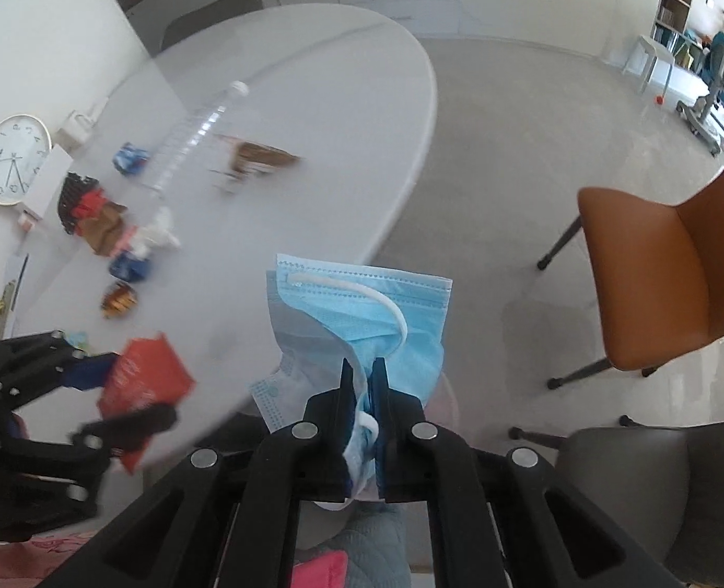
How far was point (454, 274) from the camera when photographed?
106.8 cm

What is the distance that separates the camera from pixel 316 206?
0.323 meters

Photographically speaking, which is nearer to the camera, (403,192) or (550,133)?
(403,192)

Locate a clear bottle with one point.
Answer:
[195, 132]

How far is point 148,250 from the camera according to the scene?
1.056 ft

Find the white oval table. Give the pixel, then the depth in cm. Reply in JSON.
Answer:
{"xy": [336, 101], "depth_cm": 39.0}

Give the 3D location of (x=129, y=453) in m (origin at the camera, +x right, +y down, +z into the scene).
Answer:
(-0.106, 0.074, 0.105)

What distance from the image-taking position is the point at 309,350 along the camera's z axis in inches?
5.33

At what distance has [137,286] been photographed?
0.332 m

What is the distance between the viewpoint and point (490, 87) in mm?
1410

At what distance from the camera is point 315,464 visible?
2.82 inches

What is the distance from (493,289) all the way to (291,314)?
101.4cm

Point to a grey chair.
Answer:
(623, 472)

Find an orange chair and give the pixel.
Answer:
(675, 258)

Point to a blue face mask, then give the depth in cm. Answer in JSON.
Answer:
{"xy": [362, 310], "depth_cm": 12.5}

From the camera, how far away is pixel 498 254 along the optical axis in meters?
1.069

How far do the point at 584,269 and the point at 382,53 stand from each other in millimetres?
1022

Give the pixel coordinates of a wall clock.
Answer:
(12,159)

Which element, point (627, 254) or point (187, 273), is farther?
point (627, 254)

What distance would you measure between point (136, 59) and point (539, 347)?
1825 mm

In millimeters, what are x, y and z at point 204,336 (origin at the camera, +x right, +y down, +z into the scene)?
(-155, 42, 290)

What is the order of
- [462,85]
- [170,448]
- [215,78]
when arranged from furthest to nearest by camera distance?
[462,85] > [215,78] > [170,448]

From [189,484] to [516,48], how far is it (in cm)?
254.3
